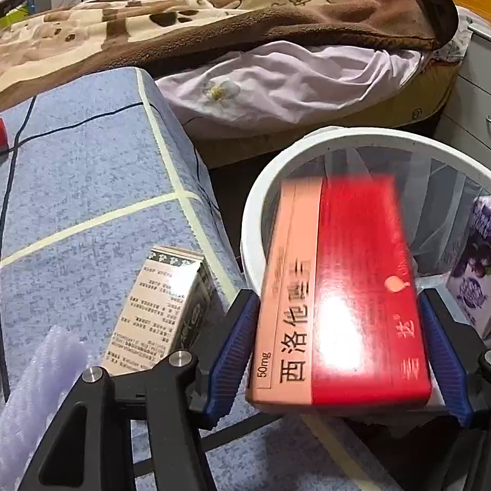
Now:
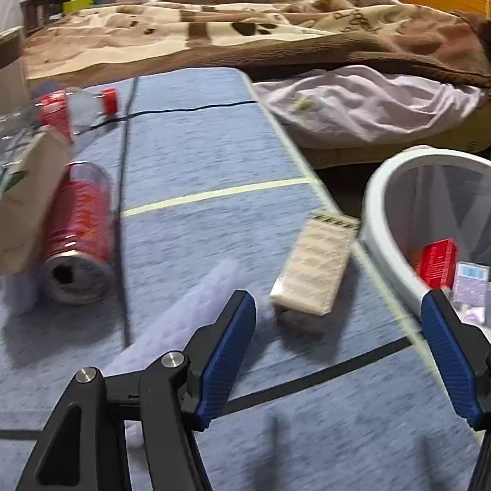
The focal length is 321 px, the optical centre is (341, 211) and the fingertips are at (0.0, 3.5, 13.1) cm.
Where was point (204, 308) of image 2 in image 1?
[38, 386]
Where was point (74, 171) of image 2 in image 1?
out of view
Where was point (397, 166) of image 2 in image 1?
[294, 156]
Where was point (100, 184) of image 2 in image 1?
out of view
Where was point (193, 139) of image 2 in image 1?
[69, 161]
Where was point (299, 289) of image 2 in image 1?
[128, 361]
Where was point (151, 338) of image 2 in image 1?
[6, 416]
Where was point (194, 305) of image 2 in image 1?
[31, 382]
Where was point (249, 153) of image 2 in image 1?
[119, 170]
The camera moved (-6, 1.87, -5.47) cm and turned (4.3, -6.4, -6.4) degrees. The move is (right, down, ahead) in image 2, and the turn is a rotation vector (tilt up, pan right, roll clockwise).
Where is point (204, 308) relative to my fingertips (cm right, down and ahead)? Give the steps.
Same point in image 1: (38, 386)
Lens distortion: too large to triangulate
Depth ≈ 13.9 cm
Right of the camera ≈ -6.6 cm
Down from the camera ≈ 4.6 cm
Offset = (right, down, depth) - fingertips = (-6.6, 4.6, 13.9) - (0.0, 3.5, 13.1) = (-6.6, 1.1, 0.8) cm
Would closing now pinch that exact spot? no
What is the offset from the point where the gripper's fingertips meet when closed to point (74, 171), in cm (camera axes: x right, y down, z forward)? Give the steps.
Same point in image 1: out of view, so can't triangulate
Depth ≈ 15.4 cm
Right of the camera ≈ -17.4 cm
Down from the camera ≈ -2.6 cm
Offset = (right, down, depth) - fingertips = (-17.4, -2.6, 15.4) - (0.0, 3.5, 13.1) = (-17.4, -6.1, 2.3) cm
Would closing now pinch that exact spot? no
